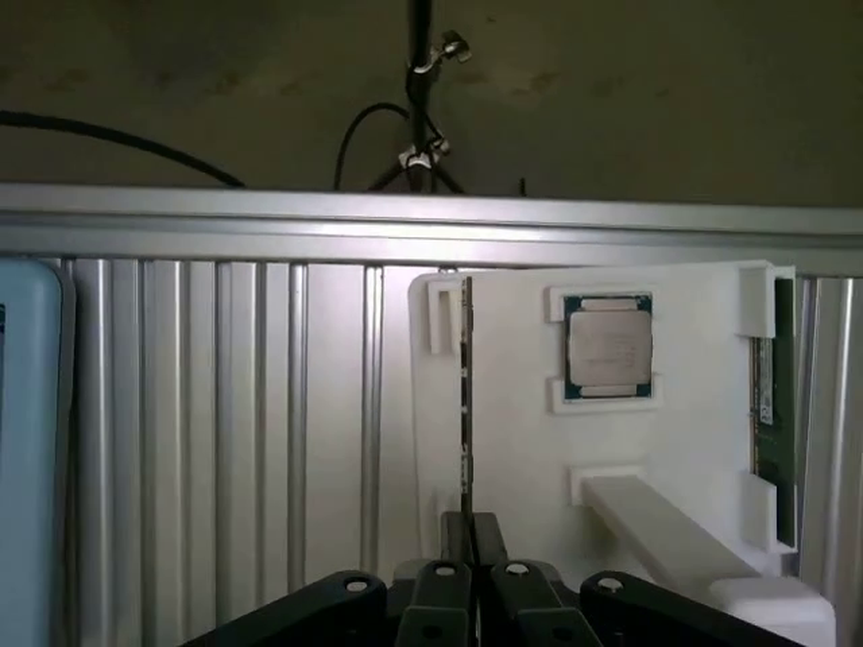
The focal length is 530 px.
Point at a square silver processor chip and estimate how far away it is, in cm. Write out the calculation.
Position in the image: (610, 343)
Edges: (609, 298), (609, 396)
Apparent size = 396 − 298 = 98 px
Actual size ≈ 4.9 cm
Distance from the camera = focal length × actual size ÷ apparent size = 530 × 4.9 ÷ 98 = 26.5 cm
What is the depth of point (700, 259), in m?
0.280
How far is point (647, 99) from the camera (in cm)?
113.7
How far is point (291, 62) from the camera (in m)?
1.103
